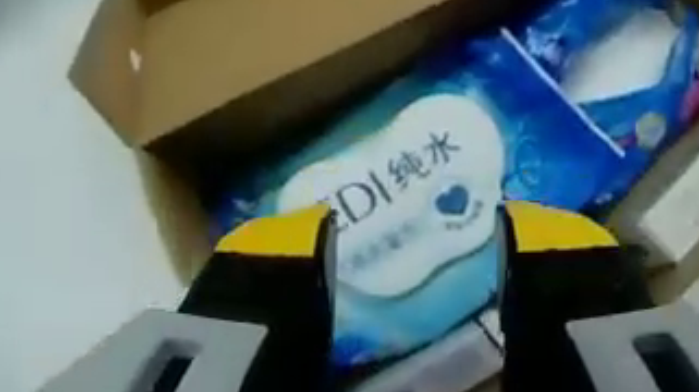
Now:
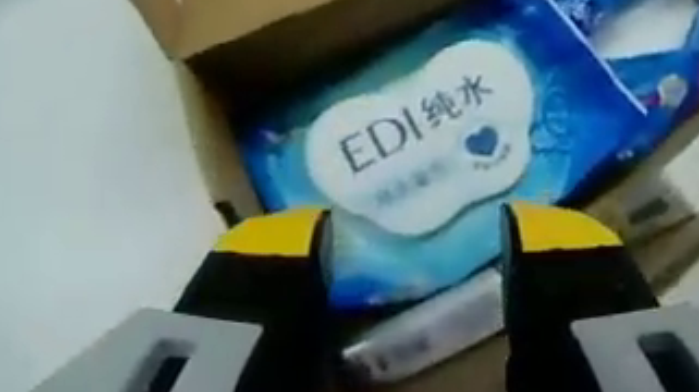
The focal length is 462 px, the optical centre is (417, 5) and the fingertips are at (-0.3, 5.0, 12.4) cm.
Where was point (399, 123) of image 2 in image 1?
[367, 187]
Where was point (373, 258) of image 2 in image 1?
[353, 317]
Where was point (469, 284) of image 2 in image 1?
[449, 338]
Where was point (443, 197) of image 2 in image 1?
[416, 258]
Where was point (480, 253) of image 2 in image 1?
[456, 310]
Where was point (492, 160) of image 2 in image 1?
[464, 219]
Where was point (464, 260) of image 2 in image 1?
[442, 317]
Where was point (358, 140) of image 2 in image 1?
[327, 206]
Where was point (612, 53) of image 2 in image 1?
[585, 95]
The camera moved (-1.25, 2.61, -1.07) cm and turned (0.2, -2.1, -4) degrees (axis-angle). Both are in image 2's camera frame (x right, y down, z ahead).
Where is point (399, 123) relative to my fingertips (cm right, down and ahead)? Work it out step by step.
Match in image 1: (367, 187)
Lens distortion: too large to triangulate
Estimated depth ≈ 20.6 cm
Right of the camera = (x - centre x) · depth / focal length = (399 - 417) · 20.6 / 462 = -0.8 cm
Down from the camera = (y - centre y) · depth / focal length = (123 - 5) · 20.6 / 462 = 5.3 cm
Offset = (right, down, depth) - fingertips = (-0.8, 5.3, 20.6) - (-0.3, 5.0, 12.4) = (-0.5, 0.3, 8.2) cm
Between the fingers? no
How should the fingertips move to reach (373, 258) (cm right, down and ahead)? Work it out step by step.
Match in image 1: (353, 317)
Lens distortion: too large to triangulate
Estimated depth ≈ 17.6 cm
Right of the camera ≈ -1.9 cm
Down from the camera ≈ 10.8 cm
Offset = (right, down, depth) - fingertips = (-1.9, 10.8, 17.6) - (-0.3, 5.0, 12.4) = (-1.6, 5.8, 5.2) cm
Between the fingers? no
